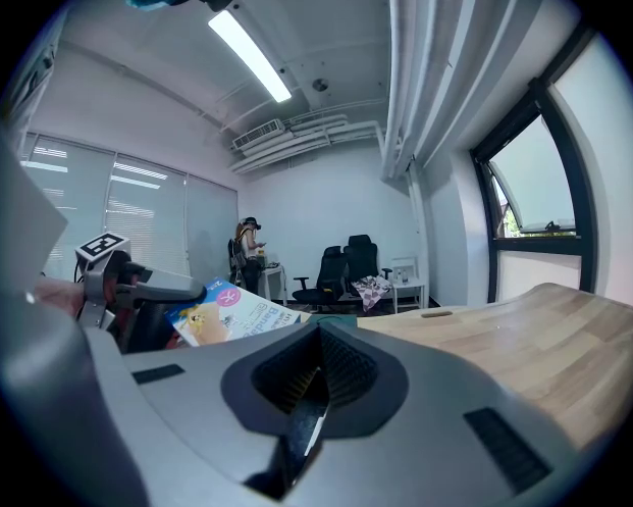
In this image, which is closer: pixel (270,292) or the package seen at (232,313)?
The package seen at (232,313)
Camera-to-pixel (191,166) range in m?
1.88 m
whats closer to the camera pixel (209,128) or pixel (443,207)
Pixel (443,207)
Report the depth value at pixel (291,119). I need it in m.
2.05 m
I'd like to know the distance between the package seen at (232,313) and pixel (209,128). I need it in m.
3.65 m
Please report the distance between the lens and pixel (242,331). I need it in m.
0.13 m
Give me the direct distance from pixel (314,244) to pixel (270,292). I need it in m.
1.29 m
